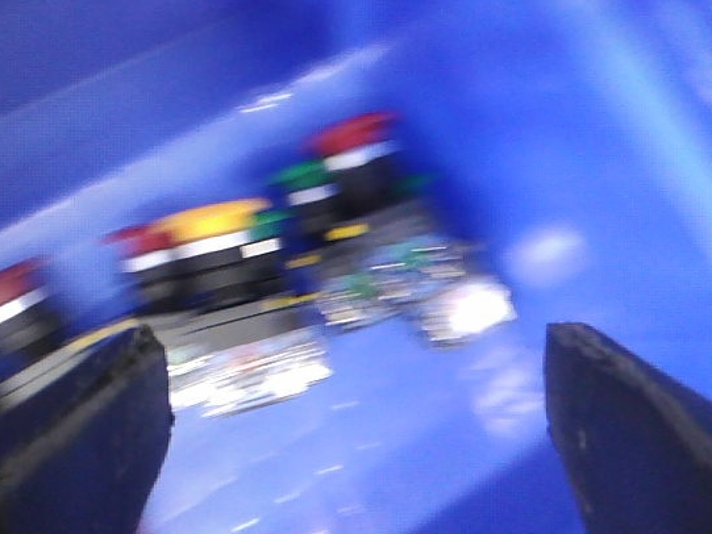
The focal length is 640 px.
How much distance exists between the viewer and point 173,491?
297 mm

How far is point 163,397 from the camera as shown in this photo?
0.113 meters

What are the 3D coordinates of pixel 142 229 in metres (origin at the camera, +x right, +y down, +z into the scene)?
(-0.089, -0.016, 0.269)

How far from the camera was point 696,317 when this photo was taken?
194mm

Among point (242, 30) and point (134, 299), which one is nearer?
point (134, 299)

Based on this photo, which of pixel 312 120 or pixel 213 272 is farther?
pixel 312 120

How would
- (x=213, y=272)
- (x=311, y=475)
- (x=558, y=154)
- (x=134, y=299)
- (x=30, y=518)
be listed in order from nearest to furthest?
(x=30, y=518)
(x=558, y=154)
(x=213, y=272)
(x=134, y=299)
(x=311, y=475)

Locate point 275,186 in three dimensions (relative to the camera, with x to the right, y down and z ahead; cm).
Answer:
(-3.9, -3.9, 30.8)

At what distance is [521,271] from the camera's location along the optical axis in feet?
0.910

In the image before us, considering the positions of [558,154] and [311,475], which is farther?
[311,475]

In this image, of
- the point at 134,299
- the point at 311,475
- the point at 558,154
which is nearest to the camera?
the point at 558,154

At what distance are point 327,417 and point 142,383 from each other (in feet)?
0.695

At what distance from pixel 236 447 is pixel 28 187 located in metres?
0.150

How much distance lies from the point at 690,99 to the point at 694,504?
0.137 m

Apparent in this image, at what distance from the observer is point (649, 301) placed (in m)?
0.211

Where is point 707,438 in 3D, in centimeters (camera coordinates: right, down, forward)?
(3.8, 1.8, 7.2)

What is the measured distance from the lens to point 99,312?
29.0 centimetres

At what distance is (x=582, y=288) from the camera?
0.243m

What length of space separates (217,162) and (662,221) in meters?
0.200

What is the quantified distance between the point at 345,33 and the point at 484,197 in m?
0.104

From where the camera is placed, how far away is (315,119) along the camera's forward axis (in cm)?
31.4

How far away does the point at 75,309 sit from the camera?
0.285 metres

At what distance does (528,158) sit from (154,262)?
0.155 m
